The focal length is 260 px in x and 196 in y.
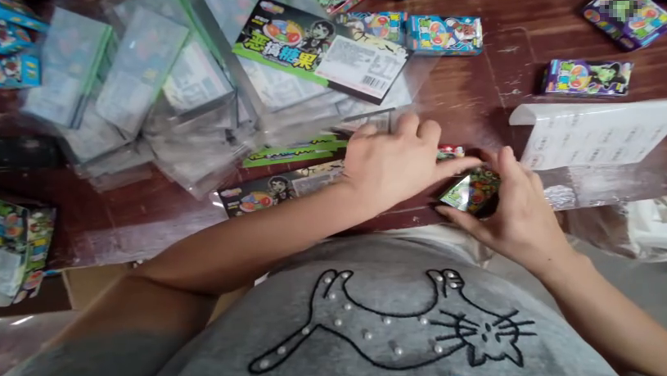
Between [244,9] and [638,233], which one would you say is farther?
[638,233]

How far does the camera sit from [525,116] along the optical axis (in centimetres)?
24.2

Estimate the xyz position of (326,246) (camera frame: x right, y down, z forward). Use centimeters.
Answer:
(-0.6, 9.5, 33.3)

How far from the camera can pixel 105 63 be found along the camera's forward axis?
14.33 inches

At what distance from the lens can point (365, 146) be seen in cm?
23.8

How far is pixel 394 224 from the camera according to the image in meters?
0.331

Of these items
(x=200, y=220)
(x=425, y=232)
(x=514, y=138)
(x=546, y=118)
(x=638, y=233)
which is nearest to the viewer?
(x=546, y=118)

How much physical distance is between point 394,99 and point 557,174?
22.4cm

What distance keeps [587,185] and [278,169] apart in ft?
1.232

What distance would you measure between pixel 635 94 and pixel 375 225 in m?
0.358

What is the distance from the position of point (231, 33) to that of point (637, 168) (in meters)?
0.499

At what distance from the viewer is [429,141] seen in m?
0.232

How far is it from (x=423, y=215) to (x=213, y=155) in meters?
0.285

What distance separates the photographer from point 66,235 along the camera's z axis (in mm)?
455

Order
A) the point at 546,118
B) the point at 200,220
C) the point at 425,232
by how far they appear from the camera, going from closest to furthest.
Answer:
the point at 546,118, the point at 425,232, the point at 200,220

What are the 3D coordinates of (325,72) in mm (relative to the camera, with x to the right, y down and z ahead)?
(-7, -166, 279)

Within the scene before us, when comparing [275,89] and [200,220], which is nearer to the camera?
[275,89]

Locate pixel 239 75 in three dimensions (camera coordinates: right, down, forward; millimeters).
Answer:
(-105, -171, 311)

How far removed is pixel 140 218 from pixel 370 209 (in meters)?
0.355

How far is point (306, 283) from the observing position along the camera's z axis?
0.696 feet

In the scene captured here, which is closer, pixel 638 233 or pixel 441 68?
pixel 441 68

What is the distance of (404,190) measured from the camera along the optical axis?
23.9 centimetres

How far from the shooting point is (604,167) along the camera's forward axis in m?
0.261
